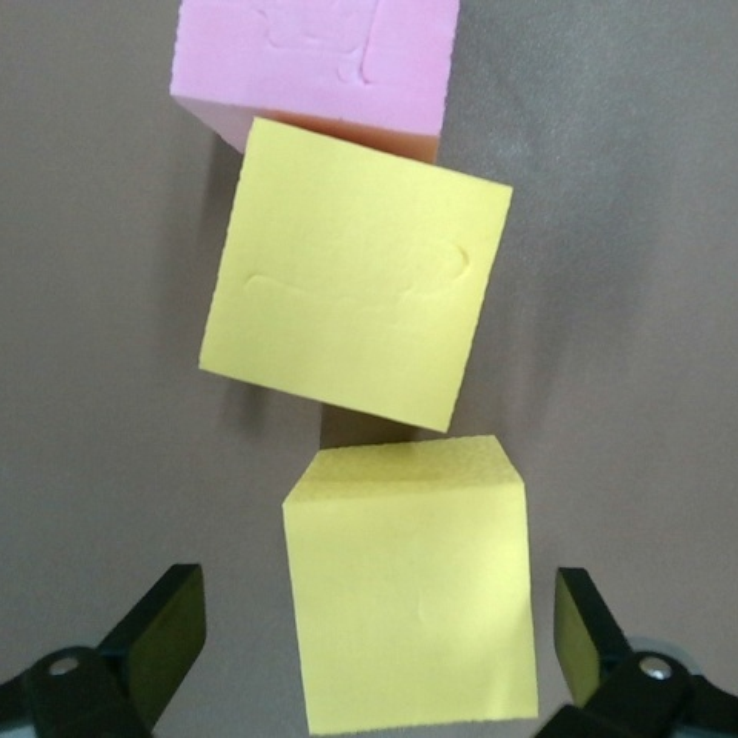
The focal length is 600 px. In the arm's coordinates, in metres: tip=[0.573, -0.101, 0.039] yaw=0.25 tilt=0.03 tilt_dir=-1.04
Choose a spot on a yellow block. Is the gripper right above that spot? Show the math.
Yellow block: pixel (409, 578)
Going straight down, the gripper lands at: (379, 600)
Gap right in the picture ≈ 0.008 m
Gap up in the picture ≈ 0.012 m
Picture right, in the arm's axes = (cos(yaw), sin(yaw)) = (cos(0.25), sin(0.25)) = (0.969, 0.247)
Picture up, in the arm's axes = (-sin(yaw), cos(yaw)) = (-0.247, 0.969)
Move = gap right × picture right + gap up × picture up = 0.008 × (0.969, 0.247) + 0.012 × (-0.247, 0.969) = (0.005, 0.014) m
Goal = tip + move = (0.573, -0.101) + (0.005, 0.014) = (0.578, -0.087) m
Length of the move = √(0.005² + 0.014²) = 0.015 m
Lined up (within 0.02 m)? 0.015 < 0.02, so yes
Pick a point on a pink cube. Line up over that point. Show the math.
Pink cube: pixel (322, 60)
Going straight down, the gripper lands at: (379, 600)
Gap right in the picture ≈ -0.010 m
Gap up in the picture ≈ 0.136 m
Picture right, in the arm's axes = (cos(yaw), sin(yaw)) = (cos(0.25), sin(0.25)) = (0.969, 0.247)
Picture up, in the arm's axes = (-sin(yaw), cos(yaw)) = (-0.247, 0.969)
Move = gap right × picture right + gap up × picture up = -0.010 × (0.969, 0.247) + 0.136 × (-0.247, 0.969) = (-0.043, 0.129) m
Goal = tip + move = (0.573, -0.101) + (-0.043, 0.129) = (0.530, 0.028) m
Length of the move = √((-0.043)² + 0.129²) = 0.136 m
Lined up before moving (within 0.02 m)? 0.136 ≥ 0.02, so no
